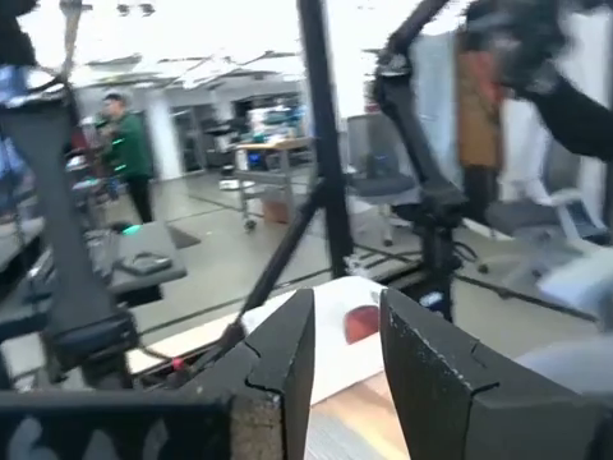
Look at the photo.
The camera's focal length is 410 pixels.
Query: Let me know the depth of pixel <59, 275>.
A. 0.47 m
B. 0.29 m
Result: A
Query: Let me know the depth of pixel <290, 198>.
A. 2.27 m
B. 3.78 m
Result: B
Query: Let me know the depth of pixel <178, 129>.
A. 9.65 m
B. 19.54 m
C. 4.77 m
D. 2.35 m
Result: C
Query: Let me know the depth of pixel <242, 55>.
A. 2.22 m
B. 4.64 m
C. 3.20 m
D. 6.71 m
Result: B
